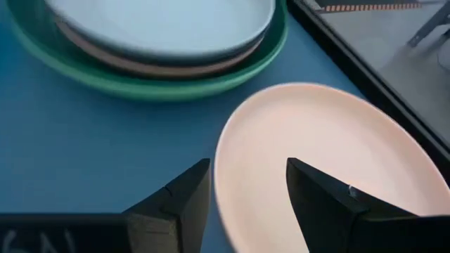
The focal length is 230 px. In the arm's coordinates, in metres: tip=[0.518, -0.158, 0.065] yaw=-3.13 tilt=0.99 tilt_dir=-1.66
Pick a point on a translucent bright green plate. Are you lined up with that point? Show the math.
Translucent bright green plate: pixel (46, 43)
Going straight down, the gripper lands at: (228, 204)
Offset right in the picture ≈ -0.140 m
Offset up in the picture ≈ 0.100 m
Picture right, in the arm's axes = (cos(yaw), sin(yaw)) = (cos(-3.13), sin(-3.13)) = (-1.000, -0.012)
Picture up, in the arm's axes = (-sin(yaw), cos(yaw)) = (0.012, -1.000)
Move = offset right · picture right + offset up · picture up = -0.140 · (-1.000, -0.012) + 0.100 · (0.012, -1.000) = (0.141, -0.098) m
Goal = tip + move = (0.518, -0.158) + (0.141, -0.098) = (0.659, -0.256) m
Length of the move = √(0.141² + (-0.098)²) = 0.172 m
Lined up (within 0.02 m)? 0.172 ≥ 0.02, so no
